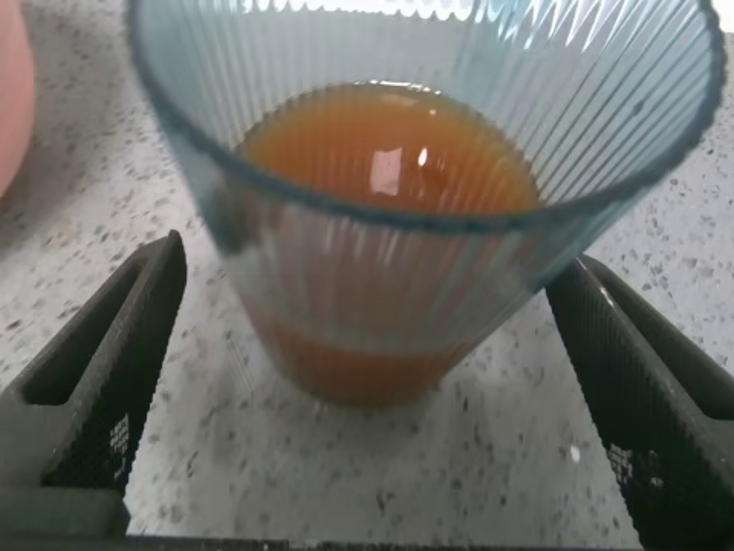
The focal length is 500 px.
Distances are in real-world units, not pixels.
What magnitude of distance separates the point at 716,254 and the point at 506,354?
0.09 m

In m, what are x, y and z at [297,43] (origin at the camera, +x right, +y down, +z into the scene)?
(-0.017, -0.056, 0.119)

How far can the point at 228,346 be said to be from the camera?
15.3 cm

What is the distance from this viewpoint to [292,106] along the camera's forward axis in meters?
0.12

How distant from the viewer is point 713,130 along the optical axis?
22.3cm

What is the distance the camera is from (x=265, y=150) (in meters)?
0.12

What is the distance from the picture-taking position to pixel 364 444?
14.3 centimetres

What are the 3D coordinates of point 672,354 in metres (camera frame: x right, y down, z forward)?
(0.054, 0.014, 0.092)

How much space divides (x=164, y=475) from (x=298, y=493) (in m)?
0.04

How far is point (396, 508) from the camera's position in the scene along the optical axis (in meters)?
0.14

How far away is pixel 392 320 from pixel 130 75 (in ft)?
0.62

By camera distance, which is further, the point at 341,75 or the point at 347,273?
the point at 341,75

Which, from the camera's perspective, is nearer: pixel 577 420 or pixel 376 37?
pixel 376 37

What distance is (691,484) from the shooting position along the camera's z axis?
78 mm

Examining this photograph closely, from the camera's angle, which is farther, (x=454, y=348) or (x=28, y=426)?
(x=454, y=348)

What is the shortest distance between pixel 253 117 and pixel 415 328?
0.07 meters

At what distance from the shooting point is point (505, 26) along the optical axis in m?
0.12
